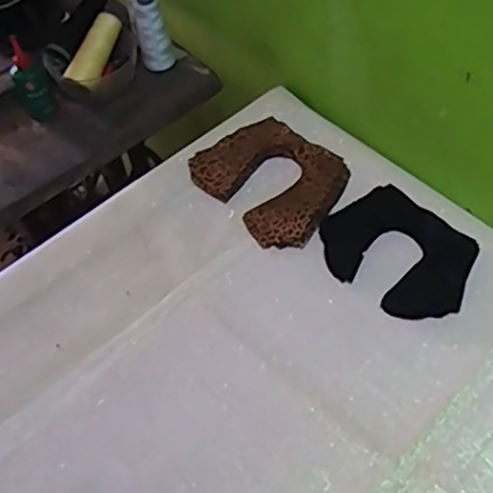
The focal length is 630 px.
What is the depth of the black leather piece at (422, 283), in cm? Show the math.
Edges: (326, 217), (460, 308)
Actual size ≈ 17.4 cm
Apparent size = √((460 - 326)² + (308 - 217)²) = 162 px
Distance from the camera = focal length × actual size / apparent size = 630 × 17.4 / 162 = 67.7 cm
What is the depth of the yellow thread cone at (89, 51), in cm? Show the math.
Edges: (117, 16), (77, 85)
Actual size ≈ 10.7 cm
Apparent size = √((117 - 77)² + (85 - 16)²) = 80 px
Distance from the camera = focal length × actual size / apparent size = 630 × 10.7 / 80 = 84.3 cm
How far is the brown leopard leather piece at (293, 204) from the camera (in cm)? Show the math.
Edges: (203, 149), (305, 245)
Actual size ≈ 16.5 cm
Apparent size = √((305 - 203)² + (245 - 149)²) = 140 px
Distance from the camera = focal length × actual size / apparent size = 630 × 16.5 / 140 = 74.2 cm
